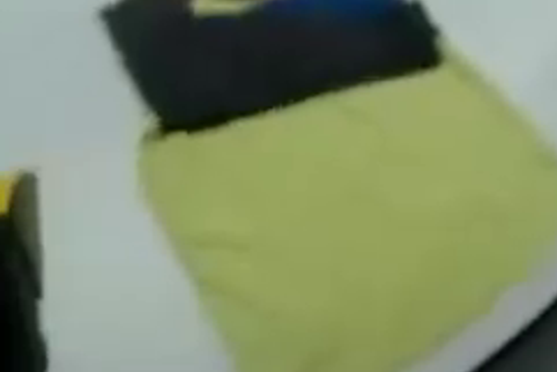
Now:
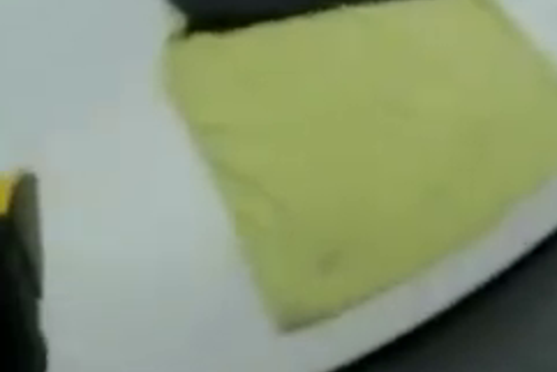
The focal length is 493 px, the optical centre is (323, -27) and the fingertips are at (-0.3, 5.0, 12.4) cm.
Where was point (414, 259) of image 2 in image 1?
[406, 351]
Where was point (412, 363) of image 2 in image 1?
out of view
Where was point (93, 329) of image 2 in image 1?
out of view
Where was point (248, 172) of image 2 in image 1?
[230, 278]
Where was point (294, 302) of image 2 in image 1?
out of view
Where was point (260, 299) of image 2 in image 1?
out of view
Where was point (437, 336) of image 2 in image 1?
out of view
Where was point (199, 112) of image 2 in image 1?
[178, 218]
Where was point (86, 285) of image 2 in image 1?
out of view
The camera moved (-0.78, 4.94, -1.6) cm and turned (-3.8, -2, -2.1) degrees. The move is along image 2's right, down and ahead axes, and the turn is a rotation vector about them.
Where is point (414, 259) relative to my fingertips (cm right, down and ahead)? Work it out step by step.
In image 1: (406, 351)
Lens distortion: too large to triangulate
Depth by eye ≈ 29.0 cm
Right of the camera ≈ 6.2 cm
Down from the camera ≈ 19.5 cm
Offset = (right, down, depth) - fingertips = (6.2, 19.5, 29.0) - (-0.3, 5.0, 12.4) = (6.5, 14.5, 16.6) cm
Between the fingers? no
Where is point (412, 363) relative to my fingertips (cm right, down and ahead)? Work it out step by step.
In image 1: out of view, so can't triangulate
Depth by eye ≈ 23.5 cm
Right of the camera ≈ 5.6 cm
Down from the camera ≈ 24.8 cm
Offset = (right, down, depth) - fingertips = (5.6, 24.8, 23.5) - (-0.3, 5.0, 12.4) = (5.9, 19.8, 11.1) cm
Between the fingers? no
